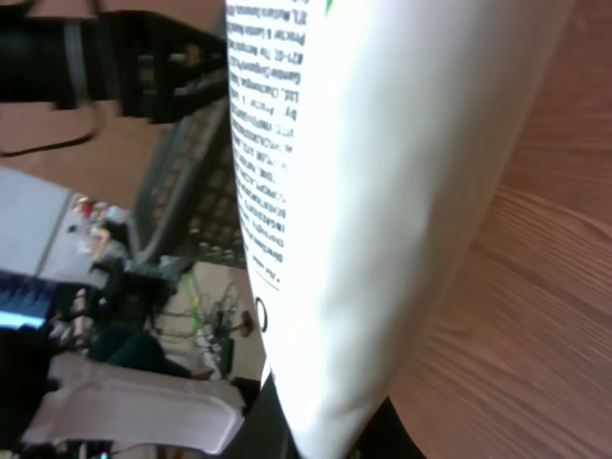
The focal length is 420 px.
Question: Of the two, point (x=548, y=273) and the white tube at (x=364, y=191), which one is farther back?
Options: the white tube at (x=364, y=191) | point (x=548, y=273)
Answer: point (x=548, y=273)

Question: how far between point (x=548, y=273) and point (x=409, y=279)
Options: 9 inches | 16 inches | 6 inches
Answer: 16 inches

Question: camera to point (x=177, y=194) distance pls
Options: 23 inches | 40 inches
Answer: 23 inches

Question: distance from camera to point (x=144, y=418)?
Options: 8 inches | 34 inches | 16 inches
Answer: 16 inches

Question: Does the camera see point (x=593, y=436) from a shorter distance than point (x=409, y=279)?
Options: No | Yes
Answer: No

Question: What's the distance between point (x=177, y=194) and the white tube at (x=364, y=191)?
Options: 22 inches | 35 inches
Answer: 22 inches

